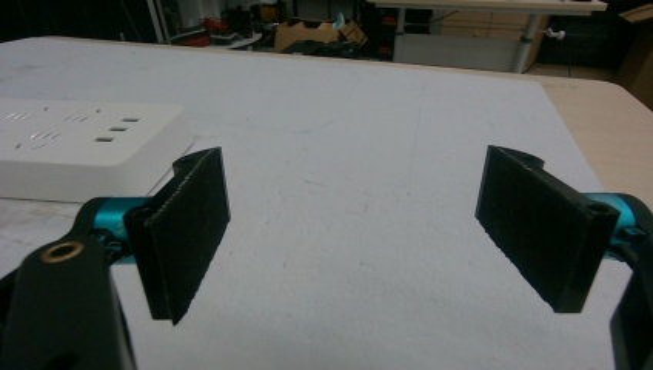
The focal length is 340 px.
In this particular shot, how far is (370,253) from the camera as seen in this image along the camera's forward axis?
0.171 m

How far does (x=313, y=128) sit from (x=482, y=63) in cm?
167.6

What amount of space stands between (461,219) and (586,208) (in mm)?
124

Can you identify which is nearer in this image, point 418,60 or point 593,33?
point 418,60

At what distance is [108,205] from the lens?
8.2 centimetres

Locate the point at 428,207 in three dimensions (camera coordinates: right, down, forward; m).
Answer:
(0.061, 0.014, 0.199)

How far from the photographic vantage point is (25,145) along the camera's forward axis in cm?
20.3

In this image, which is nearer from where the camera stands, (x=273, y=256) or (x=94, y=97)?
(x=273, y=256)

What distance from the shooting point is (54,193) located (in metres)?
0.200

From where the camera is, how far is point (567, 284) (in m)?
0.074

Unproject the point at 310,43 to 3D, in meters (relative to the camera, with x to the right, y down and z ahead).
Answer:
(-0.085, -0.760, 1.807)

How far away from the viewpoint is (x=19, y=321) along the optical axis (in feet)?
0.161

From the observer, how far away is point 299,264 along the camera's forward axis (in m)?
0.165

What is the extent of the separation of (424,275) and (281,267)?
0.226 ft

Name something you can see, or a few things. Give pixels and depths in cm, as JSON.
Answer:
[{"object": "strip", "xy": [77, 145], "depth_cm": 20.2}]

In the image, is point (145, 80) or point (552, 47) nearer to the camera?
point (145, 80)

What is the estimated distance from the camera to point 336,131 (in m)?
0.278

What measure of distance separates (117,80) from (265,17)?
9.893 feet
